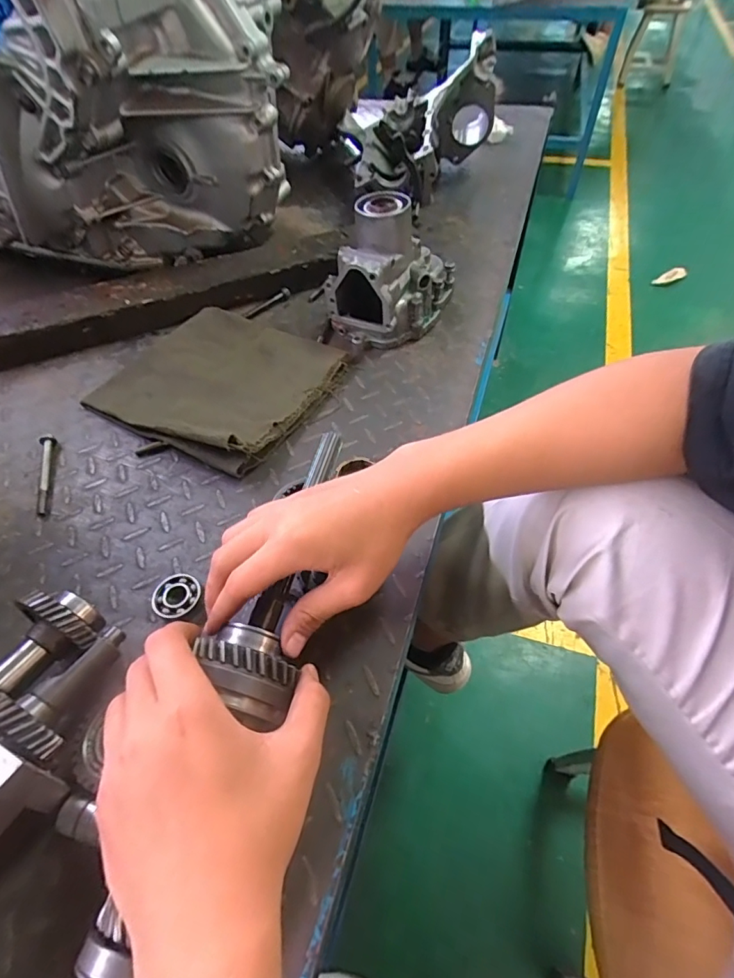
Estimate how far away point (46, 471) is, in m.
0.468
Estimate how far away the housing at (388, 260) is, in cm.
57.3
